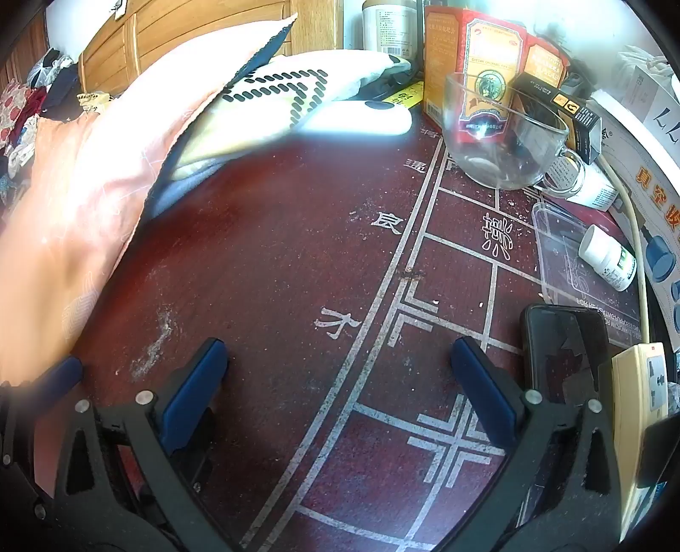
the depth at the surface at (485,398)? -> 67 millimetres.
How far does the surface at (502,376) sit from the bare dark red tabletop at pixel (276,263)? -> 108 millimetres.
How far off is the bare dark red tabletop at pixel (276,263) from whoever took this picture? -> 126 millimetres.
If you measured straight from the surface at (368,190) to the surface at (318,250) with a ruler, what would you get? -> 55 millimetres.
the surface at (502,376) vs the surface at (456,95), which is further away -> The surface at (456,95).
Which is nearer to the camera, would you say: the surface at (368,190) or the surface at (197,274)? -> The surface at (197,274).
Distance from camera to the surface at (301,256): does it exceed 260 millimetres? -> No.
